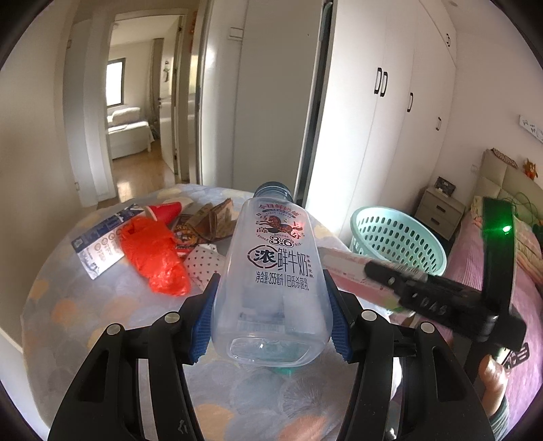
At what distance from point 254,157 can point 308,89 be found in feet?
1.476

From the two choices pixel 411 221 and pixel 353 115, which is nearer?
pixel 411 221

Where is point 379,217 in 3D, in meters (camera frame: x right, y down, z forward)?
(0.298, -0.018, 0.523)

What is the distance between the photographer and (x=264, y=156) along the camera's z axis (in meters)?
0.858

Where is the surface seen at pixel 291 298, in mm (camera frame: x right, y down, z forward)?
(8, 32, 86)

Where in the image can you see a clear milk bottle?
(275,271)

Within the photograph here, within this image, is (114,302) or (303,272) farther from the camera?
(114,302)

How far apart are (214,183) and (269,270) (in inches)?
44.16

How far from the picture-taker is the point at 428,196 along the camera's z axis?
1.624 metres

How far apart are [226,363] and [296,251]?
0.517 ft

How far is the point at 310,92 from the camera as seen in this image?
54.1 cm

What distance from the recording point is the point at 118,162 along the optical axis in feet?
8.479

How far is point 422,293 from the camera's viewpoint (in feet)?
0.361

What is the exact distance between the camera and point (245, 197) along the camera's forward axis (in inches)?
17.04

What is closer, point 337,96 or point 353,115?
point 337,96

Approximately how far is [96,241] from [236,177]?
3.218ft

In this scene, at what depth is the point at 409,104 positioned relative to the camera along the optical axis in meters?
0.838

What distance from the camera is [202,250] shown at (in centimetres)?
27.3
